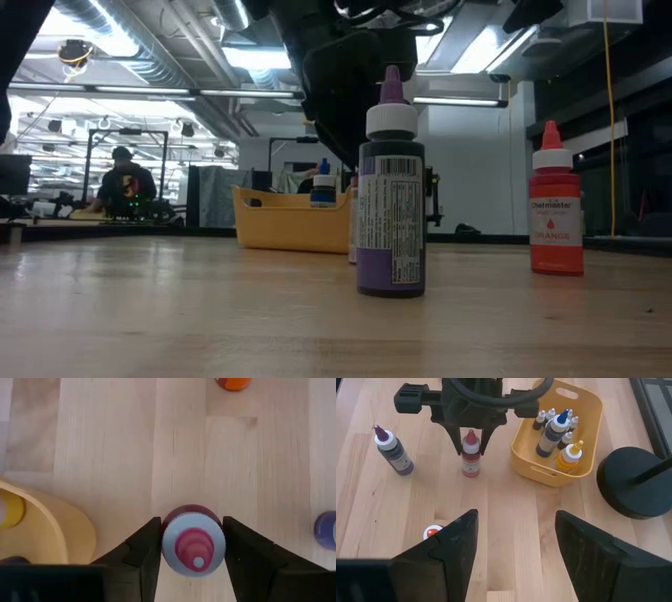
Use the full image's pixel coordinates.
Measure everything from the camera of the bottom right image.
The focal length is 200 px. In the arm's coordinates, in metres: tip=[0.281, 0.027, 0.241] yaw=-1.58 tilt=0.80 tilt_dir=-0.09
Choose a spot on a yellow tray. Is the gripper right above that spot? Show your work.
Yellow tray: at (531, 466)
Where the gripper would land: (492, 564)
Error right in the picture ≈ 0.061 m
Error up in the picture ≈ 0.152 m
Picture right, in the arm's axes = (cos(yaw), sin(yaw)) = (cos(-1.58), sin(-1.58)) = (-0.009, -1.000)
Picture up, in the arm's axes = (-sin(yaw), cos(yaw)) = (1.000, -0.009)
Move = error right × picture right + error up × picture up = 0.061 × (-0.009, -1.000) + 0.152 × (1.000, -0.009) = (0.151, -0.062) m
Target = tip + move = (0.281, 0.027) + (0.151, -0.062) = (0.432, -0.035) m
Length of the move = √(0.151² + (-0.062)²) = 0.163 m
Lined up (within 0.02 m)? 0.163 ≥ 0.02, so no
